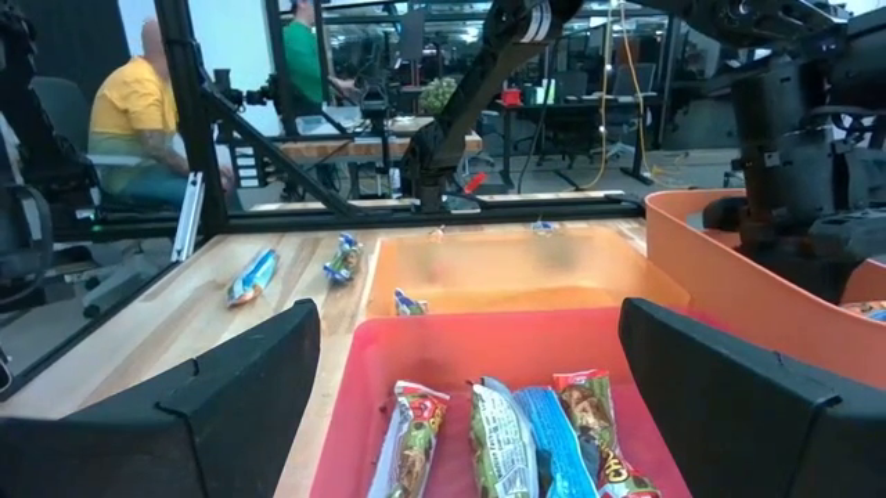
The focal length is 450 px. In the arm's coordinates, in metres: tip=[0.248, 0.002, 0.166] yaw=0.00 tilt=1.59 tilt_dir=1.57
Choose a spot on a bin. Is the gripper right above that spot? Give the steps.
Bin: at (789, 323)
Going straight down, the gripper lands: below the image
Error right in the image ≈ 0.179 m
Error up in the image ≈ 0.127 m
Image right, in the arm's axes = (cos(yaw), sin(yaw)) = (cos(0.00), sin(0.00)) = (1.000, 0.000)
Image up, in the arm's axes = (-sin(yaw), cos(yaw)) = (0.000, 1.000)
Move = error right · image right + error up · image up = 0.179 · (1.000, 0.000) + 0.127 · (0.000, 1.000) = (0.179, 0.127) m
Goal = tip + move = (0.248, 0.002) + (0.179, 0.127) = (0.427, 0.129) m
Distance to move = √(0.179² + 0.127²) = 0.219 m
Lined up (within 0.02 m)? 0.219 ≥ 0.02, so no
